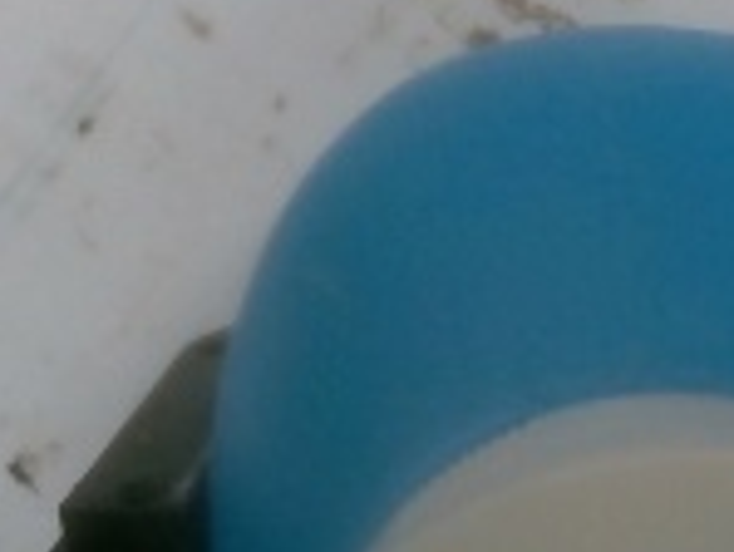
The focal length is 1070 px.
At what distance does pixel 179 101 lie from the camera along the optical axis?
231mm

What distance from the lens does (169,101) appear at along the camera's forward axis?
23.1 cm

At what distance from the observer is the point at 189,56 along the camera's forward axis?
23.0cm

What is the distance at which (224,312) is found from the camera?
231 mm

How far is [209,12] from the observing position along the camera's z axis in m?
0.229

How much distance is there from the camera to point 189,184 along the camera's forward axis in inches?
9.10

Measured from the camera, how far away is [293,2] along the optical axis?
0.226 metres

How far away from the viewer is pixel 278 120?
0.227 meters

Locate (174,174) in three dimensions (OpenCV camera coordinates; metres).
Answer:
(-0.039, -0.021, 0.232)

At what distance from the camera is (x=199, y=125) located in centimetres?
23.0
